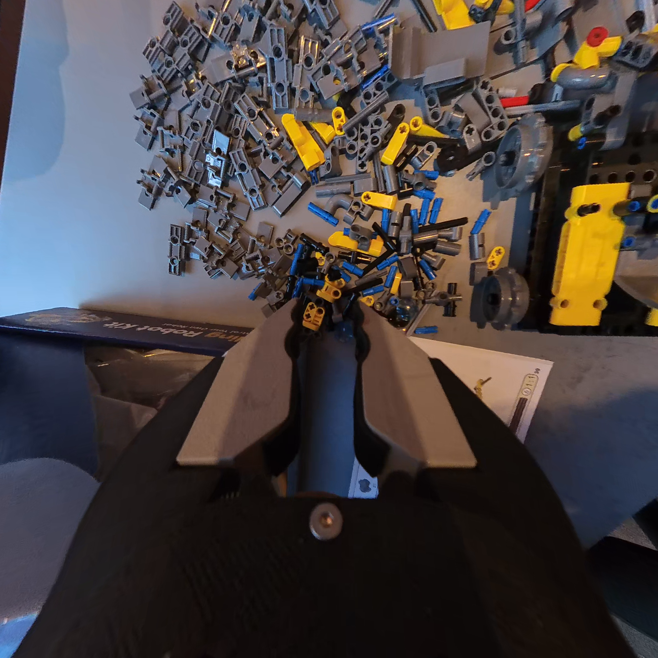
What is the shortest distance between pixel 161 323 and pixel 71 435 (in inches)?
3.63

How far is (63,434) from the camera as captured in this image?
0.158 meters

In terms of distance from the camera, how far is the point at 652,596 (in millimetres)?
257

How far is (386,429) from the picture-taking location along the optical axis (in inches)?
2.77

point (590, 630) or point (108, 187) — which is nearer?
point (590, 630)

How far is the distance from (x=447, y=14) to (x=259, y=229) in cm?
16.6

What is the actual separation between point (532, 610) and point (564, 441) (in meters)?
0.235

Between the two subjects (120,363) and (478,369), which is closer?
(120,363)

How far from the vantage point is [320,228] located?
0.201m

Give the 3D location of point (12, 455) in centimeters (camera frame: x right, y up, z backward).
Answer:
(-16.5, -6.6, -14.4)

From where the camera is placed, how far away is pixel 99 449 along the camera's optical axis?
0.168 m

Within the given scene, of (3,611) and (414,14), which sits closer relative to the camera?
(3,611)

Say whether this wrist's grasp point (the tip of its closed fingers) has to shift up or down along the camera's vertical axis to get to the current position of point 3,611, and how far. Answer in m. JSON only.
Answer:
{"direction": "down", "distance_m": 0.071}

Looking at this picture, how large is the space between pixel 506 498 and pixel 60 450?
21.8 centimetres

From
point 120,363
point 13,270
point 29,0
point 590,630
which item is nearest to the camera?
point 590,630

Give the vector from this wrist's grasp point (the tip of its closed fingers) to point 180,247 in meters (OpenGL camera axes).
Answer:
(-0.114, 0.048, -0.061)

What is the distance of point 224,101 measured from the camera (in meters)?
0.177

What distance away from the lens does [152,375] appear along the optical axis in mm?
174

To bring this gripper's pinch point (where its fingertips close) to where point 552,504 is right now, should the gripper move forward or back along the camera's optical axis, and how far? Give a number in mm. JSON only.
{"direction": "back", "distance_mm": 96}

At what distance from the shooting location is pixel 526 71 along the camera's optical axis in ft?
0.527

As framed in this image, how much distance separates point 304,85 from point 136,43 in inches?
4.89

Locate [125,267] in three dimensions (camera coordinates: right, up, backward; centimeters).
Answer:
(-17.2, 5.2, -23.3)

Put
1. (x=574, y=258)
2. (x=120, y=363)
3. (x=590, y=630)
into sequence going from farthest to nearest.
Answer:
(x=120, y=363) → (x=574, y=258) → (x=590, y=630)

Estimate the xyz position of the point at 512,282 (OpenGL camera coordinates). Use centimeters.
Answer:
(10.7, 2.7, -16.1)

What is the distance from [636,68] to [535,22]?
0.054m

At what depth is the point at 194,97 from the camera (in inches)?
7.27

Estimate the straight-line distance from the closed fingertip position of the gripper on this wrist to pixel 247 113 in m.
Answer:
0.138
